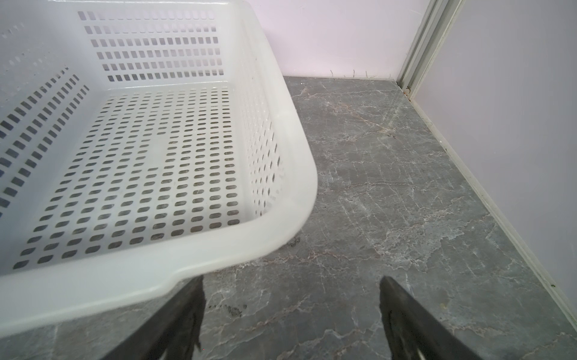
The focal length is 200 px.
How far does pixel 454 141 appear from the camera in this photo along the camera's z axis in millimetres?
329

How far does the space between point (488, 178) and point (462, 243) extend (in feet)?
0.49

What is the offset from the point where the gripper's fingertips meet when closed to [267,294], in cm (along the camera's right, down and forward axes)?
(-1.8, 3.8, 6.3)

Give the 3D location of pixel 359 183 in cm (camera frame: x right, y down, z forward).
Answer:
(7.7, 1.1, 23.1)

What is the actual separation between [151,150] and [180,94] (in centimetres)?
11.6

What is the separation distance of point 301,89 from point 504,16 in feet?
0.91

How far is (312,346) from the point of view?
13.9cm

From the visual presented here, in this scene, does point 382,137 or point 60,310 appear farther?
point 382,137

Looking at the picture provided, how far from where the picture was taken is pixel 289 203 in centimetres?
8.7

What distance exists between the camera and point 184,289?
0.09m

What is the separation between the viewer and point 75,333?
136 mm

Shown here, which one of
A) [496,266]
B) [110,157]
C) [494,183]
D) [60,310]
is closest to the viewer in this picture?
[60,310]

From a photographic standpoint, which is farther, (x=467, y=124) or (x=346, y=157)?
(x=467, y=124)

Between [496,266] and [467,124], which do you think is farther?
[467,124]

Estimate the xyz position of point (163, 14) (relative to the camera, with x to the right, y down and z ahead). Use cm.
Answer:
(-17.7, -20.4, 27.7)

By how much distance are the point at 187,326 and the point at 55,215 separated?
0.20 meters

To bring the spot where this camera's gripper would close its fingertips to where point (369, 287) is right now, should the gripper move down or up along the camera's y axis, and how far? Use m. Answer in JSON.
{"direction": "down", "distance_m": 0.037}

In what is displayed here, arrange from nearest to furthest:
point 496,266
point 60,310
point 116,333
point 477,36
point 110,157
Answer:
1. point 60,310
2. point 116,333
3. point 496,266
4. point 110,157
5. point 477,36

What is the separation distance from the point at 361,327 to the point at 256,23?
289 millimetres

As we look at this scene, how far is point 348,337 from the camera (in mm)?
143

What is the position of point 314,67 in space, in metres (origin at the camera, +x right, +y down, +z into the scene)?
(0.047, -0.204, 0.418)

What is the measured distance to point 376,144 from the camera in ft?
0.90

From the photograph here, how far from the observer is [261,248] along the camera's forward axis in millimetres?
78

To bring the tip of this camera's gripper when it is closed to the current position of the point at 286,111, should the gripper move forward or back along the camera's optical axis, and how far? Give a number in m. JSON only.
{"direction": "forward", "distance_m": 0.033}

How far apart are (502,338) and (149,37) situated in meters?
0.48

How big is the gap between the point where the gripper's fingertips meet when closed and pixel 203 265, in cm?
4.2

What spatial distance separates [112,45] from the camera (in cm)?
27.9
